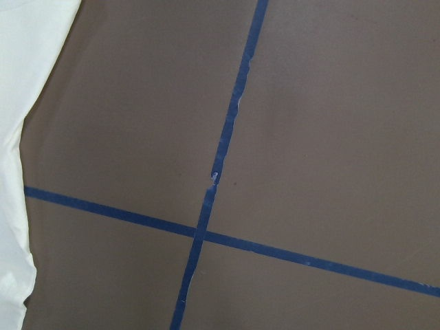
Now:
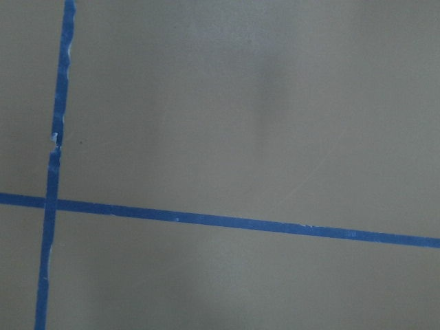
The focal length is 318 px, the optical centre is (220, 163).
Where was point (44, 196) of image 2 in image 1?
[195, 226]
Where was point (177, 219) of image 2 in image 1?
[308, 263]
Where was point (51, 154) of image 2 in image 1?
[207, 190]
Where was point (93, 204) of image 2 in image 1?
[237, 239]
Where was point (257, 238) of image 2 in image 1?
[378, 290]
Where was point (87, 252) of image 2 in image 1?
[224, 283]
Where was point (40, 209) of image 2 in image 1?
[190, 238]
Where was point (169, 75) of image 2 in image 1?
[320, 134]
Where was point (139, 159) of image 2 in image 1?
[283, 204]
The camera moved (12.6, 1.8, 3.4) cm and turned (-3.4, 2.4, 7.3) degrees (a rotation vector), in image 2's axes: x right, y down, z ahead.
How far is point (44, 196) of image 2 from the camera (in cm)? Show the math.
Same point in image 1: (195, 226)
Lens distortion: small
Without the rotation = (195, 226) rotated by (3.4, -2.4, -7.3) degrees = (189, 210)
Shift in x = 189 - 44 = 145 px
Pixels from centre = 189 - 220 = -31 px
Depth = (focal length · move right - pixels from centre · move ahead) / shift = (318 · 12.6 - (-31) · 3.4) / 145 = (4006.8 - (-105.4)) / 145 = 4112.2 / 145 = 28.4 cm
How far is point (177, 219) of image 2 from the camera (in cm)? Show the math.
Same point in image 1: (308, 263)
Lens distortion: small
Without the rotation = (308, 263) rotated by (3.4, -2.4, -7.3) degrees = (303, 231)
Shift in x = 303 - 177 = 126 px
Pixels from centre = 303 - 220 = 83 px
Depth = (focal length · move right - pixels from centre · move ahead) / shift = (318 · 12.6 - 83 · 3.4) / 126 = (4006.8 - 282.2) / 126 = 3724.6 / 126 = 29.6 cm
